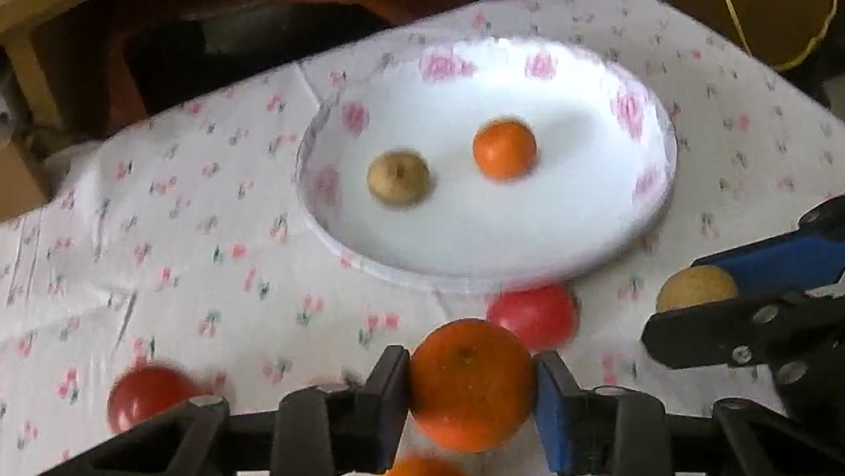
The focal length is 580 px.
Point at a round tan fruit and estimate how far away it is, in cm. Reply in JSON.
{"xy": [398, 175], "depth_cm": 26.5}
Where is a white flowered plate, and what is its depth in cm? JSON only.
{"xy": [602, 175], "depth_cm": 28.3}
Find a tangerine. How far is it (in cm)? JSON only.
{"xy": [472, 373], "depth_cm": 13.8}
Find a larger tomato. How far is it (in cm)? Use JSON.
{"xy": [542, 317], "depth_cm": 21.6}
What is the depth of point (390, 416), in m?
0.117
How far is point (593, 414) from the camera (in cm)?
10.7
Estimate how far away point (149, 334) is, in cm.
24.2
